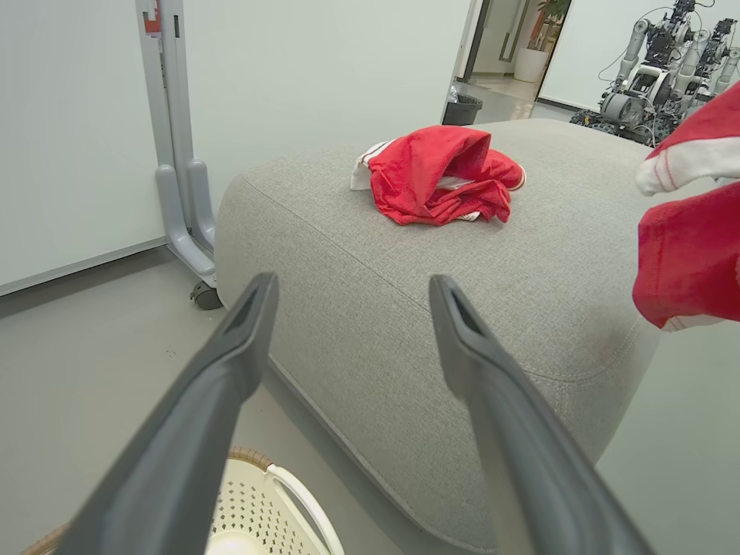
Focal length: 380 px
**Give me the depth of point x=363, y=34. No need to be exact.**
92 centimeters

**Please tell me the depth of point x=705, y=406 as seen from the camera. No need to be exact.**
76 centimeters

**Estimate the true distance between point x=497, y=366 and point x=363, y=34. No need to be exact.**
105 centimeters

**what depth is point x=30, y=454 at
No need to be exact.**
46 centimeters

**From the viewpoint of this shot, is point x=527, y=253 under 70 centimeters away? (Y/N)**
Y

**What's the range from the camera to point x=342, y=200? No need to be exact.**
45 centimeters

